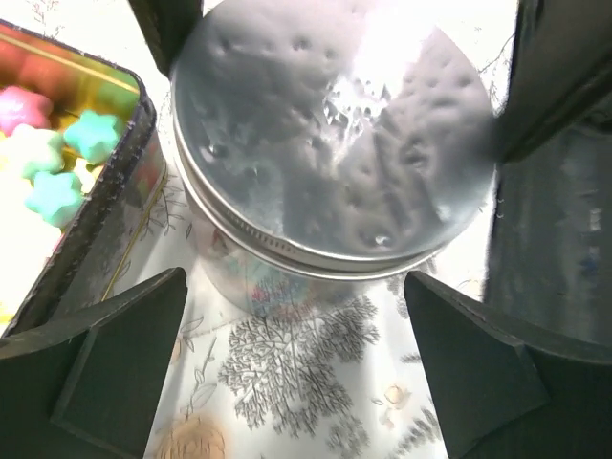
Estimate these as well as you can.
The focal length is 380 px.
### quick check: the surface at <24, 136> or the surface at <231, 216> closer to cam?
The surface at <231, 216>

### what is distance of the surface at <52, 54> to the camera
About 135 mm

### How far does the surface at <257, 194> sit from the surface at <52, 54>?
About 112 mm

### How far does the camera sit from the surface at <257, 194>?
About 83 mm

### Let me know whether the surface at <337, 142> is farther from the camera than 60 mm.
Yes

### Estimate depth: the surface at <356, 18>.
About 100 mm

